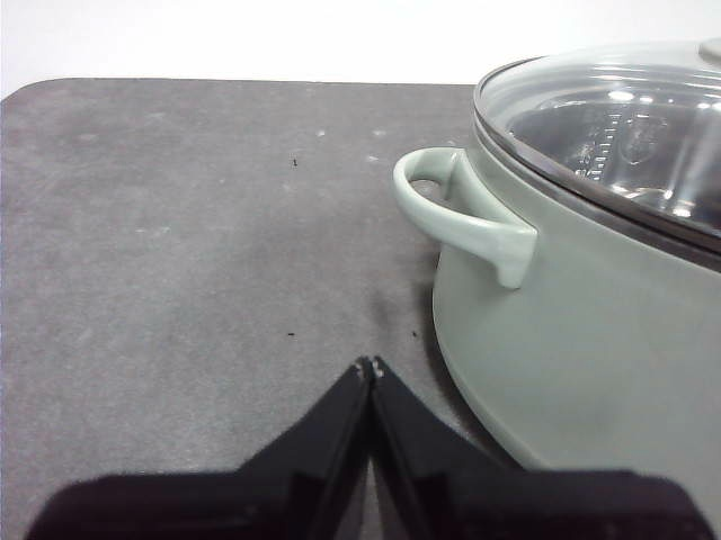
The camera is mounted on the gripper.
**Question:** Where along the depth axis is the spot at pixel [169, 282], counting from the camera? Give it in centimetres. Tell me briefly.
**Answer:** The depth of the spot at pixel [169, 282] is 33.2 centimetres.

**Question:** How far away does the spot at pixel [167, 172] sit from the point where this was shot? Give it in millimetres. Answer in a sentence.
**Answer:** The z-distance from the camera to the spot at pixel [167, 172] is 464 millimetres.

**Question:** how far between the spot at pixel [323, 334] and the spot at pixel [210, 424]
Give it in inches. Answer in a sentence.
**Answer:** In the real scene, the spot at pixel [323, 334] and the spot at pixel [210, 424] are separated by 3.2 inches, point to point.

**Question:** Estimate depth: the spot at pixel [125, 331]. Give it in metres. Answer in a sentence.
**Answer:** The estimated depth of the spot at pixel [125, 331] from the camera is 0.294 metres.

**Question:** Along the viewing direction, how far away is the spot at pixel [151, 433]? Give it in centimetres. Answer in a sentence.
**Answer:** The spot at pixel [151, 433] lies at roughly 24.0 centimetres from the camera.

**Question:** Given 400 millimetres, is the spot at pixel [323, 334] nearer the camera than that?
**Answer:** Yep

